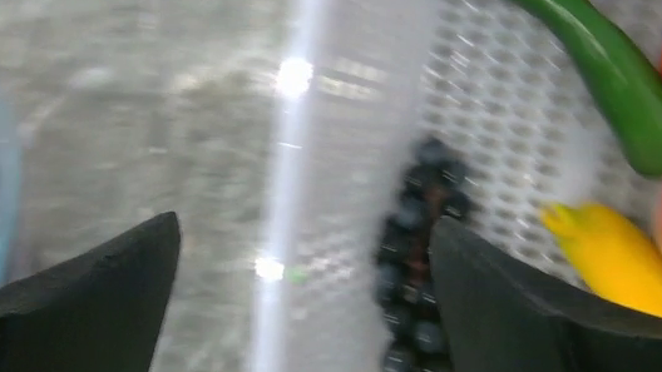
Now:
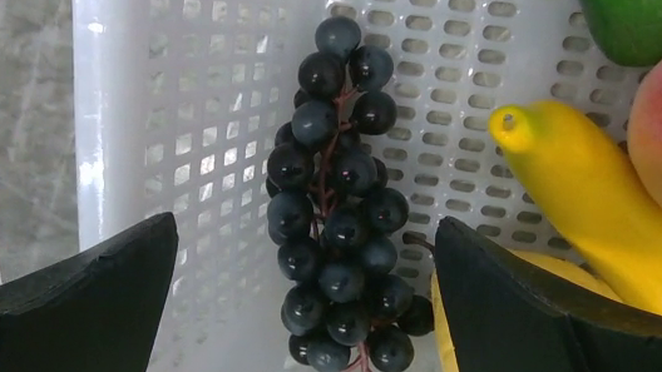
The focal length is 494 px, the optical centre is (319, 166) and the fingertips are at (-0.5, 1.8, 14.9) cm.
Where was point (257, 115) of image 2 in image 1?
[369, 206]
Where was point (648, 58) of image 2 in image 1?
[661, 168]
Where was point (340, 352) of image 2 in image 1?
out of view
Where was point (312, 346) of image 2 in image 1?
out of view
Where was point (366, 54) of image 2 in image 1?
[450, 164]
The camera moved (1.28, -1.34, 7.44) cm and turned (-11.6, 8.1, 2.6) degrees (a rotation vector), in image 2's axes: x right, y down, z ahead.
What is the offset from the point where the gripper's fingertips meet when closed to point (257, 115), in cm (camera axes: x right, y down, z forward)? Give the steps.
Match in image 1: (369, 206)
Lens distortion: small
Corrected for the turn = (369, 206) rotated by (11.6, -8.1, -2.6) degrees = (298, 105)
Disparity in x = 298 - 257 = 41 px
Pixels from centre = 298 - 319 = -21 px
Depth = (focal length × move right - pixels from centre × move ahead) / disparity = (494 × 1.28 - (-21) × 7.44) / 41 = (632.32 - (-156.24)) / 41 = 788.56 / 41 = 19.2 cm
Right of the camera = (x - centre x) × depth / focal length = (257 - 319) × 19.2 / 494 = -2.4 cm
Down from the camera = (y - centre y) × depth / focal length = (115 - 166) × 19.2 / 494 = -2.0 cm
Offset = (right, down, depth) - fingertips = (-2.4, -2.0, 19.2) - (-0.5, 1.8, 14.9) = (-1.9, -3.8, 4.3) cm
Between the fingers? no
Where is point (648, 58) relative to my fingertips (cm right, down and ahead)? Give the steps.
Match in image 1: (661, 168)
Lens distortion: small
Corrected for the turn = (661, 168) rotated by (11.6, -8.1, -2.6) degrees = (570, 57)
Disparity in x = 570 - 648 = -78 px
Pixels from centre = 570 - 319 = 251 px
Depth = (focal length × move right - pixels from centre × move ahead) / disparity = (494 × 1.28 - 251 × 7.44) / (-78) = (632.32 - 1867.44) / (-78) = -1235.12 / (-78) = 15.8 cm
Right of the camera ≈ 10.7 cm
Down from the camera ≈ -3.5 cm
Offset = (right, down, depth) - fingertips = (10.7, -3.5, 15.8) - (-0.5, 1.8, 14.9) = (11.2, -5.3, 0.9) cm
Between the fingers? no
